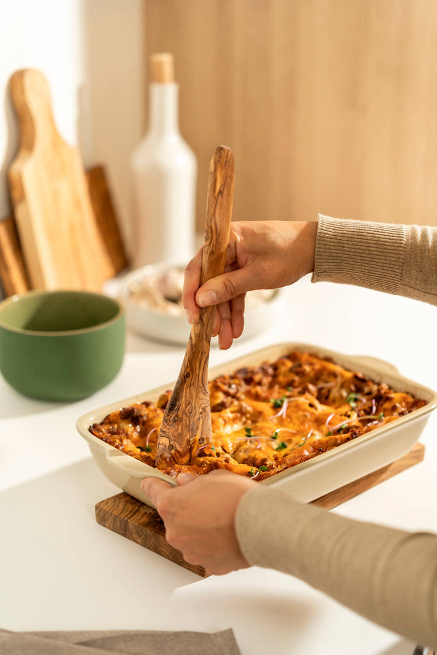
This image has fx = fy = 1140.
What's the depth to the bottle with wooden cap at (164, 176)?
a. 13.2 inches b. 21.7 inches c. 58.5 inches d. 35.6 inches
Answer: c.
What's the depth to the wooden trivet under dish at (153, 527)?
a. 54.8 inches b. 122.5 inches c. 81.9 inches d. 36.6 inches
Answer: d.
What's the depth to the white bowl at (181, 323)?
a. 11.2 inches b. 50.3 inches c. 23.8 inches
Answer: b.
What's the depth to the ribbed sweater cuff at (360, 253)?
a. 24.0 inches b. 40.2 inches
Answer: b.
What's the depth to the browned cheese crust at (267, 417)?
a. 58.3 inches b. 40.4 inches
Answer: b.
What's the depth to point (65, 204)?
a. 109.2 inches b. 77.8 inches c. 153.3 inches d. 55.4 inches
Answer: d.
